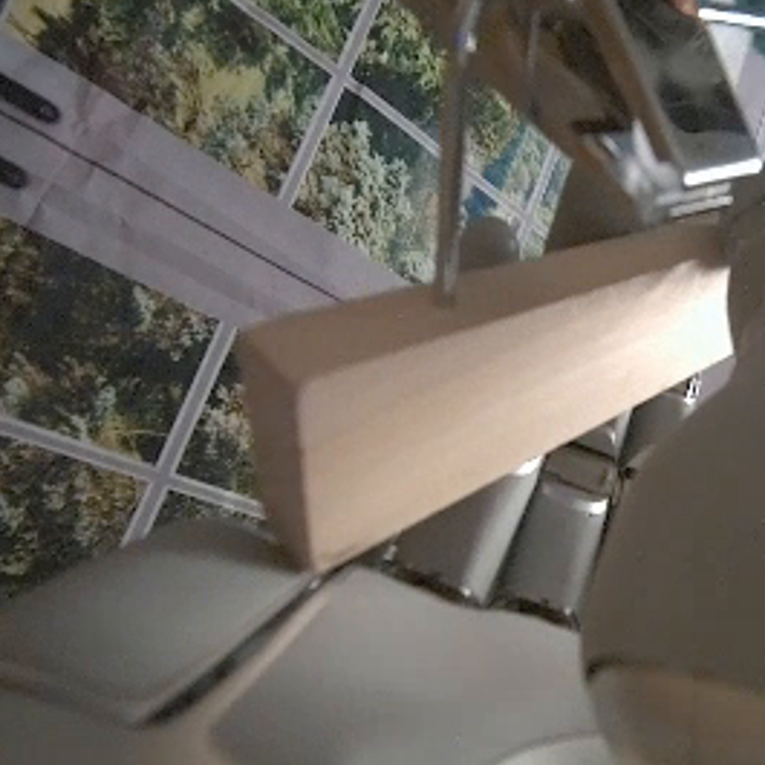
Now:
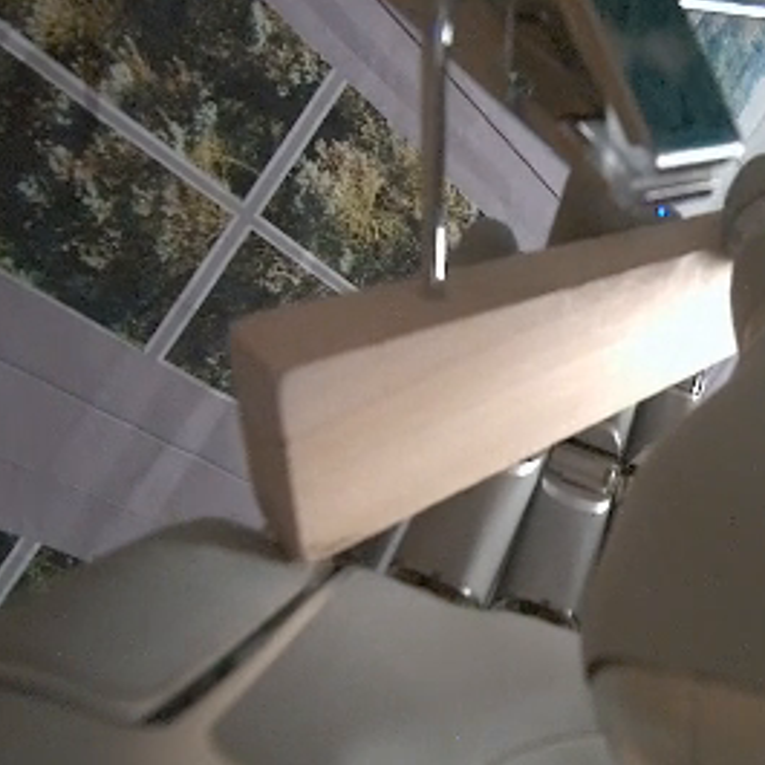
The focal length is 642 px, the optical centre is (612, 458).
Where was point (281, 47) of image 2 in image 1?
[168, 318]
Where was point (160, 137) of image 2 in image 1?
[63, 432]
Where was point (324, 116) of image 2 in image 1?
[221, 365]
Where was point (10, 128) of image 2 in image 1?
out of view
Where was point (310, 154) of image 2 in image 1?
[214, 403]
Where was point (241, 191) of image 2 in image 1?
[152, 457]
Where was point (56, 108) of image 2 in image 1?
out of view
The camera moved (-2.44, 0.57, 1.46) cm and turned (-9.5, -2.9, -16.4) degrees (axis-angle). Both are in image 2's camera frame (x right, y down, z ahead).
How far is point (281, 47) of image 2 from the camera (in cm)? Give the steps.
Match in image 1: (168, 318)
Lens distortion: small, but non-square pixels can throw off triangulation
Depth by eye ≈ 44.0 cm
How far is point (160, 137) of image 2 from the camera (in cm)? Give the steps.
Match in image 1: (63, 432)
Lens distortion: small, but non-square pixels can throw off triangulation
Depth by eye ≈ 42.3 cm
